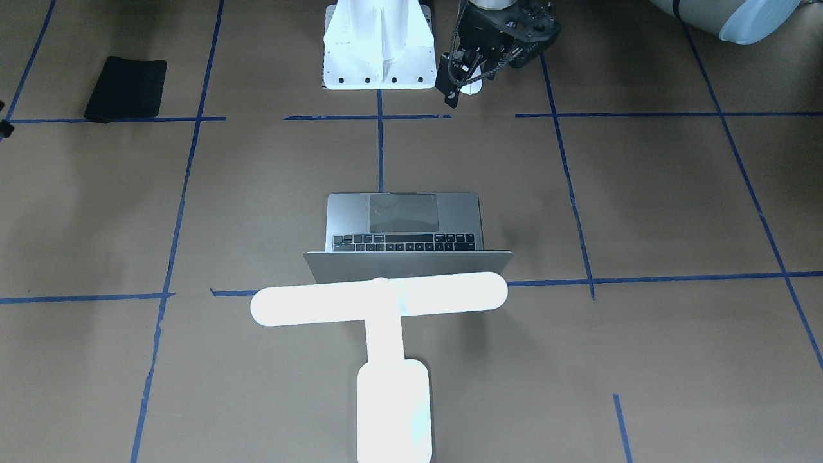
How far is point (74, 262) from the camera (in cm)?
83.1
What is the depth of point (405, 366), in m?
0.441
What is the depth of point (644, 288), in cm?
85.6
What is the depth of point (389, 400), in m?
0.431
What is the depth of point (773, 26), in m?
0.697
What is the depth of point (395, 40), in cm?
99.8
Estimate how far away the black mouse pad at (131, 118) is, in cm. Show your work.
Physical span ≈ 11.6 cm
Edges: (104, 123), (158, 114)
Span in pixels = √((158 - 104)² + (123 - 114)²) = 55 px
Focal length ≈ 440 px
Distance = focal length · physical span / span in pixels = 440 · 11.6 / 55 = 92.8 cm
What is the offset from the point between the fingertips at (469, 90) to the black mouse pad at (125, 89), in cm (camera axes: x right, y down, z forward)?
-73.7, -9.4, 28.1
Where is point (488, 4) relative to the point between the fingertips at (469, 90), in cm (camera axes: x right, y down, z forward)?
0.2, -4.8, -17.3
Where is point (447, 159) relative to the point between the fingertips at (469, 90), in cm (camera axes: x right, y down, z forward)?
-1.7, 6.8, 24.8
